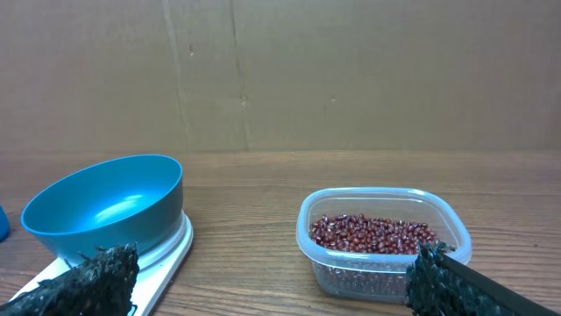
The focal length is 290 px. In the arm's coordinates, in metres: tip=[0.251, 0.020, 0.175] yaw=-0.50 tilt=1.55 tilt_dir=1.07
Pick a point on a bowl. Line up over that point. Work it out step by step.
Bowl: at (106, 206)
Spot straight below the gripper: below the picture
Error right in the picture ≈ -0.251 m
Error up in the picture ≈ 0.250 m
Picture right, in the arm's axes = (cos(yaw), sin(yaw)) = (cos(-0.50), sin(-0.50)) = (0.878, -0.479)
Picture up, in the arm's axes = (-sin(yaw), cos(yaw)) = (0.479, 0.878)
Move = error right × picture right + error up × picture up = -0.251 × (0.878, -0.479) + 0.250 × (0.479, 0.878) = (-0.101, 0.340) m
Target = tip + move = (0.251, 0.020) + (-0.101, 0.340) = (0.150, 0.360) m
Length of the move = √((-0.101)² + 0.340²) = 0.355 m
Already lined up (within 0.02 m)? 0.355 ≥ 0.02, so no
